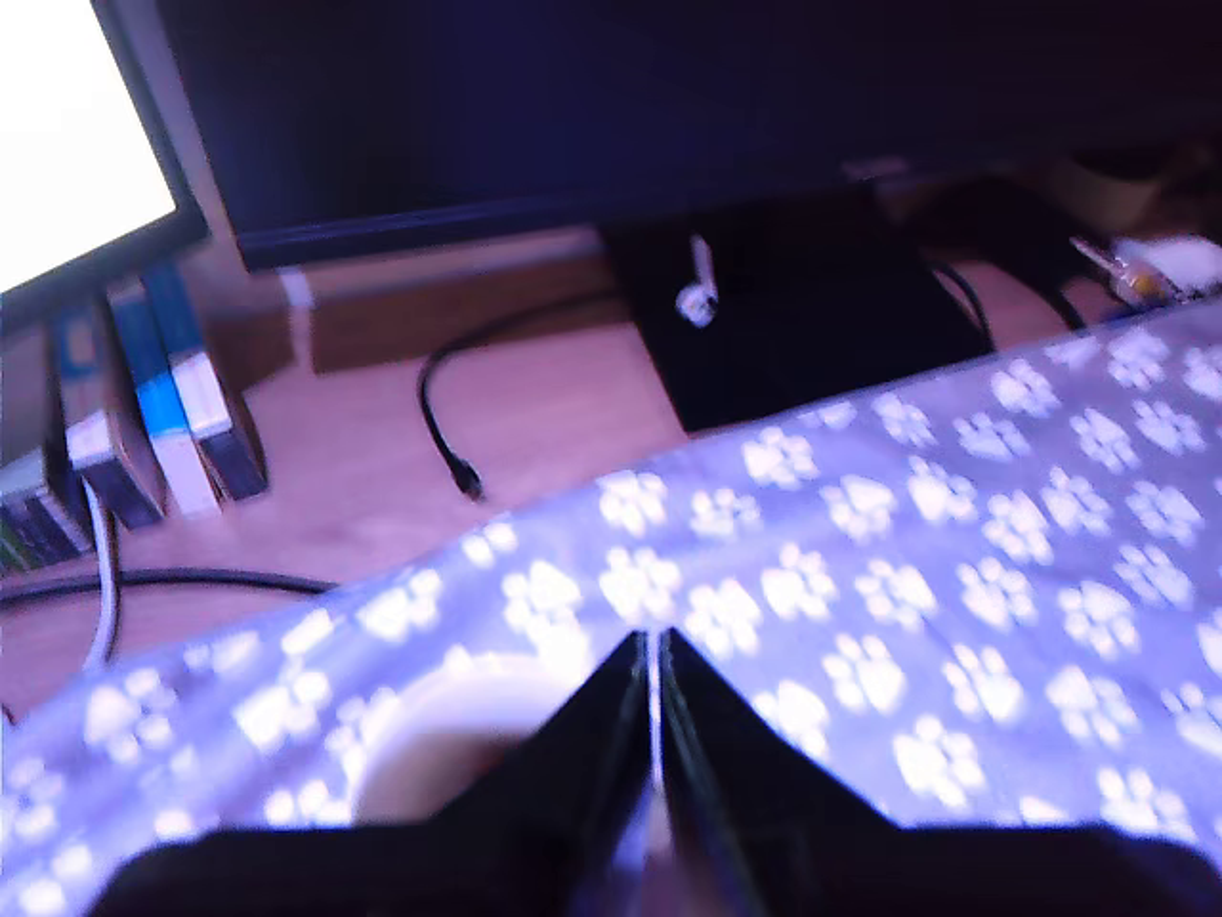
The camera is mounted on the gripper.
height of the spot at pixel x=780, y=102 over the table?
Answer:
149 mm
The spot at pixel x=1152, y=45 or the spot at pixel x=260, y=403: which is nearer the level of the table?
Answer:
the spot at pixel x=260, y=403
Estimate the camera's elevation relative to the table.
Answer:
327 mm
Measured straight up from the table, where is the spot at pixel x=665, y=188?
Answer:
116 mm
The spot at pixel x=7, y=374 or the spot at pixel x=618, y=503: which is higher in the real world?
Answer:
the spot at pixel x=7, y=374
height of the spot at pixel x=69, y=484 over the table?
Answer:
41 mm
